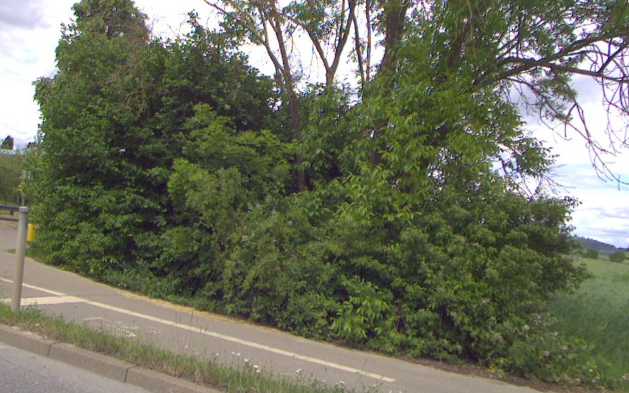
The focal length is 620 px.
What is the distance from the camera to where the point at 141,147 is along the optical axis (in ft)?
42.1

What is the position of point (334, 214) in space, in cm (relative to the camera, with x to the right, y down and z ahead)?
(36, 34, 1207)

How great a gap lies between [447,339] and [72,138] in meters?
9.79

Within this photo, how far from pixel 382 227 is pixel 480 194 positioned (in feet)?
5.90

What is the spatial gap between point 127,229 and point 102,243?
2.53ft

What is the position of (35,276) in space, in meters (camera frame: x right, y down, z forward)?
(-5.48, 1.51, 11.76)

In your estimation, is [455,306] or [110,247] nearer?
[455,306]

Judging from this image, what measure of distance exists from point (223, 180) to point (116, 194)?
3435 mm

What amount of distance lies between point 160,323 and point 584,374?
665 cm

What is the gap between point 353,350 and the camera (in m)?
9.87

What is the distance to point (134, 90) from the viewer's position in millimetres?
13872

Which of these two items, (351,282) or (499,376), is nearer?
(499,376)

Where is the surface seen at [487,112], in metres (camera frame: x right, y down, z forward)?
(3.09, -1.45, 11.78)

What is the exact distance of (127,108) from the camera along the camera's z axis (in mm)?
13097

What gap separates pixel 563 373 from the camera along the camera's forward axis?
32.9 feet

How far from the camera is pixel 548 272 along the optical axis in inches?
430

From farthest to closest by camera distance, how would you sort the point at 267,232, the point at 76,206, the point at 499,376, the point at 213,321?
the point at 76,206 → the point at 267,232 → the point at 213,321 → the point at 499,376

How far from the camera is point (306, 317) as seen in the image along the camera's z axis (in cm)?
1035

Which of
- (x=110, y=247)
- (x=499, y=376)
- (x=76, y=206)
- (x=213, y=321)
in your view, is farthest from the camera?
(x=76, y=206)

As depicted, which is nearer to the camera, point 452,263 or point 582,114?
point 452,263

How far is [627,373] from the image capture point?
33.4 feet

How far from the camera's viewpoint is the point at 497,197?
35.5 feet

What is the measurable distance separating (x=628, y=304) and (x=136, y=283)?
2033cm
